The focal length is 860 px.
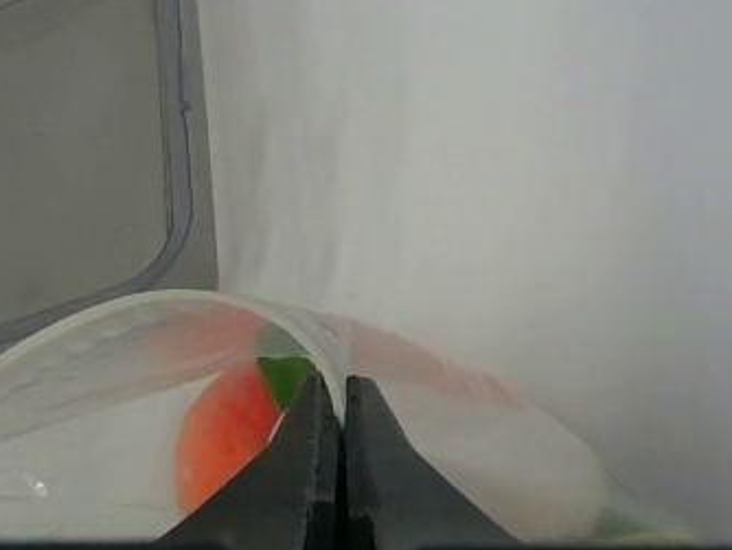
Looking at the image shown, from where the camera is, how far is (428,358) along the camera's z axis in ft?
1.365

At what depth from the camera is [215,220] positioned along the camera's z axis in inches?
19.50

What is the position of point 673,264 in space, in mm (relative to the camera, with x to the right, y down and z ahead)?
(144, -5, 403)

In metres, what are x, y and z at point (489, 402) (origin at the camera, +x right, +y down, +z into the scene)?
(0.057, 0.059, 0.399)

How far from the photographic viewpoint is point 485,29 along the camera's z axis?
0.502 m

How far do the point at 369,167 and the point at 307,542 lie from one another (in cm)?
41.0

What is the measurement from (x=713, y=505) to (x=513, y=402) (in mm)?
94

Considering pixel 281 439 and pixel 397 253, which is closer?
pixel 281 439

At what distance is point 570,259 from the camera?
420 millimetres

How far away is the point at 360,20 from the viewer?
534 millimetres

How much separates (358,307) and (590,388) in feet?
0.405

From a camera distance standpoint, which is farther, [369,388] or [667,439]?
[667,439]

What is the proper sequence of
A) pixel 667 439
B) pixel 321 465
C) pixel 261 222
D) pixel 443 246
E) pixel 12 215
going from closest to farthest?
pixel 321 465
pixel 667 439
pixel 443 246
pixel 261 222
pixel 12 215

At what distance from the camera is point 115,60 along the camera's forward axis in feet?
1.925

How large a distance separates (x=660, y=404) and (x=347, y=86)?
0.848 feet

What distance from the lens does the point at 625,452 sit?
0.371 metres

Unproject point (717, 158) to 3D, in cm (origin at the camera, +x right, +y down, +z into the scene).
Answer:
(17.2, -5.7, 42.1)

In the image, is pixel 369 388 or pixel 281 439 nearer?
pixel 281 439

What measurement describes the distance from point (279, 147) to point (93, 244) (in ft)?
0.418

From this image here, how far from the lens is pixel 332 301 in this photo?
1.474 feet

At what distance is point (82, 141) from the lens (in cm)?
55.8

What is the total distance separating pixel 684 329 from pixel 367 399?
296 mm

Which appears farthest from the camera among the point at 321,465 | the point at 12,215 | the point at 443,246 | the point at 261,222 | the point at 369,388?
the point at 12,215
